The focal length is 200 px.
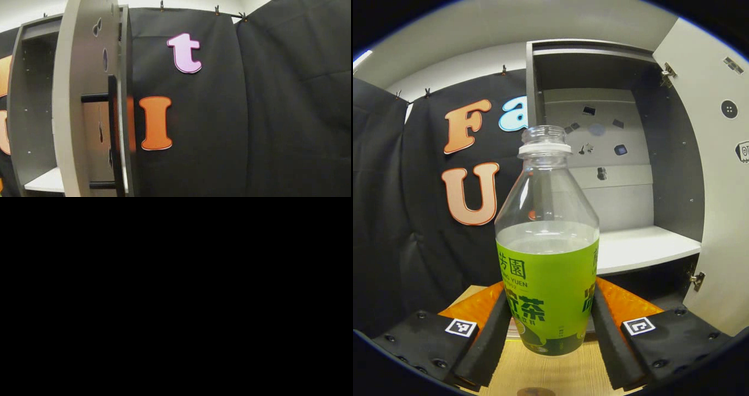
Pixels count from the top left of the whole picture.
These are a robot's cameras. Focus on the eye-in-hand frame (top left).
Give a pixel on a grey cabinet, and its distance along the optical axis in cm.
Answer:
[28, 133], 46.8 cm

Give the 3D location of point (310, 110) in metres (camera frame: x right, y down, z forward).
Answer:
(0.598, 0.029, 0.691)

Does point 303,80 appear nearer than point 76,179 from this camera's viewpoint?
No

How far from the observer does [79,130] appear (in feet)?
0.477

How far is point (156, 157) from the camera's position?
84.7cm

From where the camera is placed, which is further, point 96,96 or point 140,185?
point 140,185

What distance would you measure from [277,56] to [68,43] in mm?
985

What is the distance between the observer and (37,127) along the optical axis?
507mm

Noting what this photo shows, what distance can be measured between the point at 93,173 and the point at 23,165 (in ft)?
1.545

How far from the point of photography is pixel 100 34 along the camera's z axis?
0.248m

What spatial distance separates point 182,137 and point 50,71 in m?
0.668

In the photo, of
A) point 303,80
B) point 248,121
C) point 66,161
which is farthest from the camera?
point 248,121

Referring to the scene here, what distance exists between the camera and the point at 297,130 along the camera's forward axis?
2.425ft

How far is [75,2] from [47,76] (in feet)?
1.774

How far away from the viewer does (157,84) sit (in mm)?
902

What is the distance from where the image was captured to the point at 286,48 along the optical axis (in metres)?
0.807

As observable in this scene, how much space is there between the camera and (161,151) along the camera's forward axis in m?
0.857

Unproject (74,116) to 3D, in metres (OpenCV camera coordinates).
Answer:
(-0.080, 0.014, 0.136)
